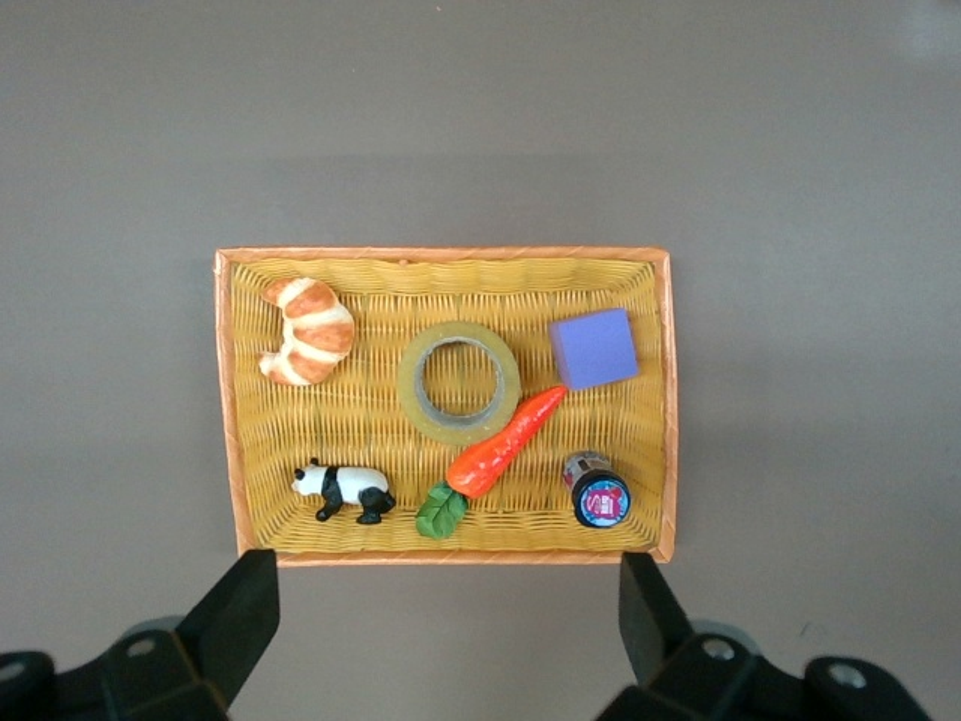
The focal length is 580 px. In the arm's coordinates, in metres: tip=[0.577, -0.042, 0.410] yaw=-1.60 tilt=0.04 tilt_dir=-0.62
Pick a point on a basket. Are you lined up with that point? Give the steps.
Basket: pixel (349, 421)
Going straight down, the gripper lands at: (465, 408)
Offset right in the image ≈ -0.115 m
Offset up in the image ≈ -0.010 m
Image right, in the arm's axes = (cos(yaw), sin(yaw)) = (cos(-1.60), sin(-1.60)) = (-0.029, -1.000)
Image up, in the arm's axes = (-sin(yaw), cos(yaw)) = (1.000, -0.029)
Move = offset right * image right + offset up * image up = -0.115 * (-0.029, -1.000) + (-0.010) * (1.000, -0.029) = (-0.007, 0.115) m
Target = tip + move = (0.577, -0.042) + (-0.007, 0.115) = (0.570, 0.073) m
Length of the move = sqrt((-0.007)^2 + 0.115^2) = 0.115 m
Lined up (within 0.02 m)? 0.115 >= 0.02, so no
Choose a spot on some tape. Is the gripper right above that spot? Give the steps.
Tape: pixel (452, 428)
Going straight down, the gripper lands at: (465, 408)
Offset right in the image ≈ -0.012 m
Offset up in the image ≈ -0.012 m
Image right, in the arm's axes = (cos(yaw), sin(yaw)) = (cos(-1.60), sin(-1.60)) = (-0.029, -1.000)
Image up, in the arm's axes = (-sin(yaw), cos(yaw)) = (1.000, -0.029)
Move = offset right * image right + offset up * image up = -0.012 * (-0.029, -1.000) + (-0.012) * (1.000, -0.029) = (-0.012, 0.012) m
Target = tip + move = (0.577, -0.042) + (-0.012, 0.012) = (0.565, -0.030) m
Length of the move = sqrt((-0.012)^2 + 0.012^2) = 0.017 m
Lined up (within 0.02 m)? 0.017 < 0.02, so yes
